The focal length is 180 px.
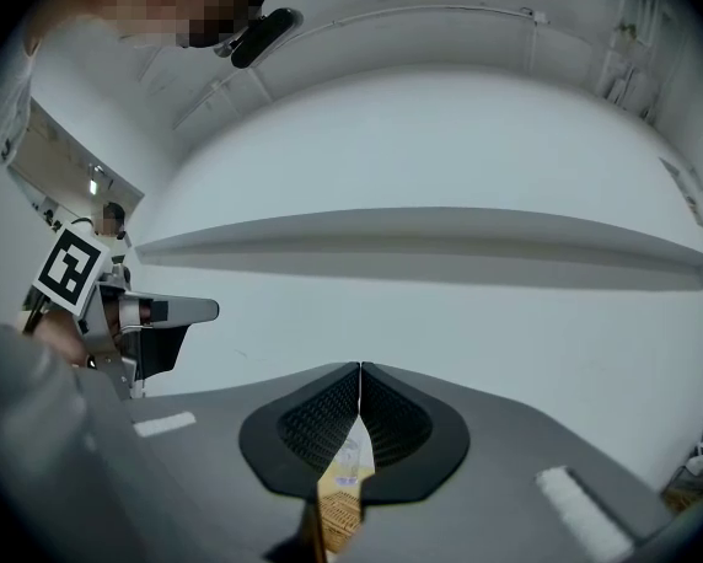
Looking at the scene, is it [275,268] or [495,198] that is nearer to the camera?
[495,198]

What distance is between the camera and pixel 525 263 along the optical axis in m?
0.444

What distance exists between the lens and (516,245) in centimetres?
46.7

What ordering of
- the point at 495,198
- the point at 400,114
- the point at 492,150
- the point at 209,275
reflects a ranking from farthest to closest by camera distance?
the point at 209,275 > the point at 400,114 > the point at 492,150 > the point at 495,198

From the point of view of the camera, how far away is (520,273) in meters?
0.442

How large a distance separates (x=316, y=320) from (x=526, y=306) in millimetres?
654

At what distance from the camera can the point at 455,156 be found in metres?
0.459

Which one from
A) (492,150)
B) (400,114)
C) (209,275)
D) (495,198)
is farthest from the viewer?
(209,275)

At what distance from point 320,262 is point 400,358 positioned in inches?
16.58

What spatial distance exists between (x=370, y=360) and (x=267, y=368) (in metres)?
0.369

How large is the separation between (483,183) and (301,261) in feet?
2.152

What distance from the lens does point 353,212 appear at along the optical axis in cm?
50.9

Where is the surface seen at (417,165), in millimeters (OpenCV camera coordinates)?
(198, -355, 488)

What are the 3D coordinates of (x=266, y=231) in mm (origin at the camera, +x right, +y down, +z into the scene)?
(-347, -199, 706)

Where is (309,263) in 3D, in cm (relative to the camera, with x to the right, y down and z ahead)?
(-15.9, -6.6, 68.7)

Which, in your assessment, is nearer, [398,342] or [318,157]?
[398,342]

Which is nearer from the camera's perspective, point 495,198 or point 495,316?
point 495,198

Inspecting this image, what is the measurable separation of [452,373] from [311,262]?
23.00 inches

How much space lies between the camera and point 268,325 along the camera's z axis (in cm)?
65.4

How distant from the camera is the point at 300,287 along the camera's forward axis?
66.4cm

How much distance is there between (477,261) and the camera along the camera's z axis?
499 millimetres

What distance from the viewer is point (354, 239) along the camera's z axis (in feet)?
2.148

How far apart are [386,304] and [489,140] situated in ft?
2.205
